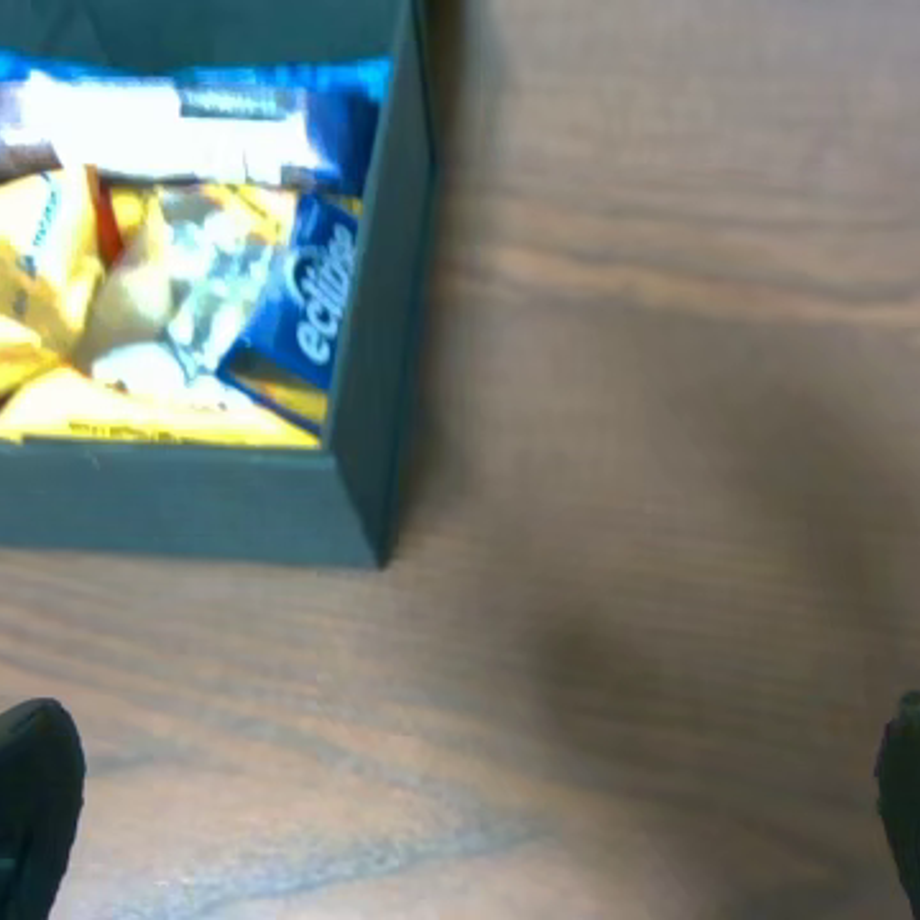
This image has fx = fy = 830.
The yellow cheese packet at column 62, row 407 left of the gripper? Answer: yes
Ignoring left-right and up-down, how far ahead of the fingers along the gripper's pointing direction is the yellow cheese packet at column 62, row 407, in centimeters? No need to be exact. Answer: around 15 cm
